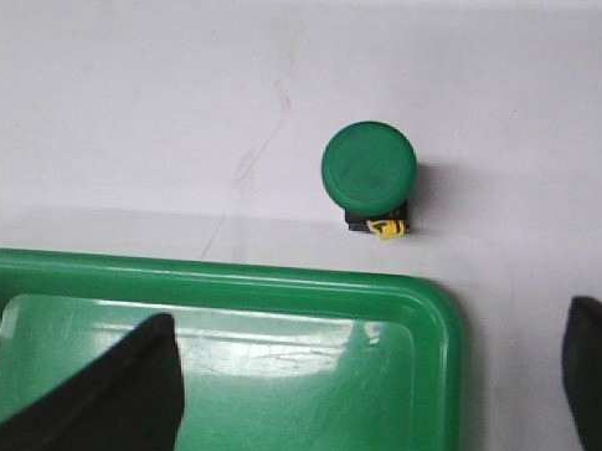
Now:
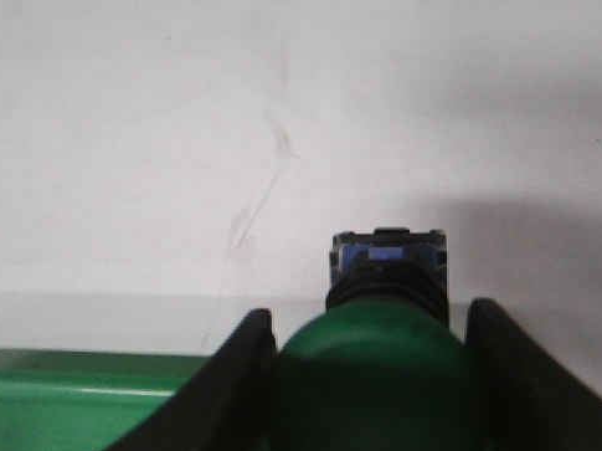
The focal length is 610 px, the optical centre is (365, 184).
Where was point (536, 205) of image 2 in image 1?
[469, 156]
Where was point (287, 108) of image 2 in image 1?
[291, 81]
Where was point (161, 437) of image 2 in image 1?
on the gripper
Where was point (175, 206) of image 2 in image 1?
[200, 147]
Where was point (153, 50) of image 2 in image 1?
[200, 39]
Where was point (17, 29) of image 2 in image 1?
[106, 21]
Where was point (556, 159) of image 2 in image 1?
[484, 124]
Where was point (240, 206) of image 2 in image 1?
[248, 149]
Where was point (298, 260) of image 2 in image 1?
[288, 190]
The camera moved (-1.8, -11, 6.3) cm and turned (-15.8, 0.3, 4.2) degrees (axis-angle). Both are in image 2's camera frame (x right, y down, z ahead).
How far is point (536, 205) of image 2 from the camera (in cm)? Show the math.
Same point in image 1: (469, 156)
Lens distortion: small
With the camera's turn undone = (469, 156) rotated by (15.8, -0.3, -4.2) degrees = (462, -27)
Disparity in y = -27 - 205 = -232 px
Pixels from centre = -27 - 184 = -211 px
Depth = (focal length * move down - pixels from centre * move ahead) / disparity = (610 * (-11) - (-211) * 6.3) / (-232) = (-6710 - (-1329.3)) / (-232) = -5380.7 / (-232) = 23.2 cm
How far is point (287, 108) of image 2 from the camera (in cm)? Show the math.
Same point in image 1: (291, 81)
Lens distortion: small
With the camera's turn undone = (291, 81) rotated by (15.8, -0.3, -4.2) degrees = (266, -99)
Disparity in y = -99 - 108 = -207 px
Pixels from centre = -99 - 184 = -283 px
Depth = (focal length * move down - pixels from centre * move ahead) / disparity = (610 * (-11) - (-283) * 6.3) / (-207) = (-6710 - (-1782.9)) / (-207) = -4927.1 / (-207) = 23.8 cm
